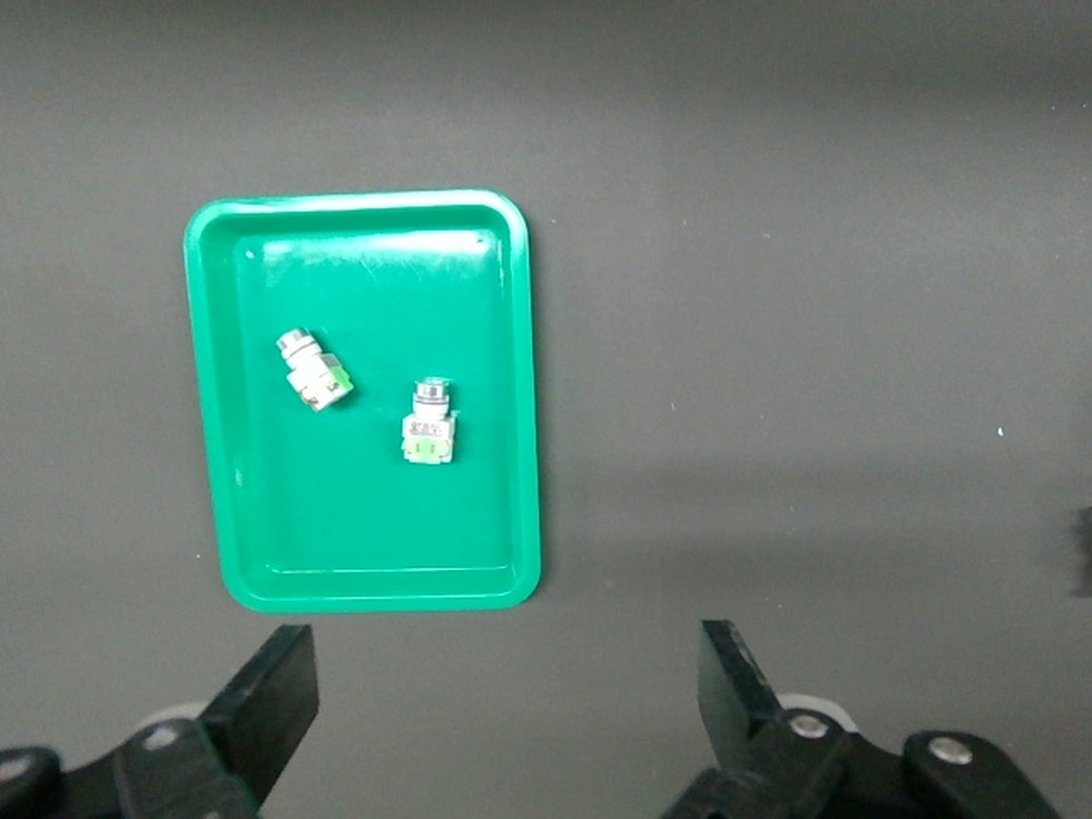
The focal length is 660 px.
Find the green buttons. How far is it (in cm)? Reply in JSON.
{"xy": [429, 420], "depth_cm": 51.9}
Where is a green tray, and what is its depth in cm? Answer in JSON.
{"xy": [374, 563], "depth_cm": 56.6}
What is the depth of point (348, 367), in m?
0.542
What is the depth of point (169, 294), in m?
0.535
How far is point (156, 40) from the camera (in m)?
0.503
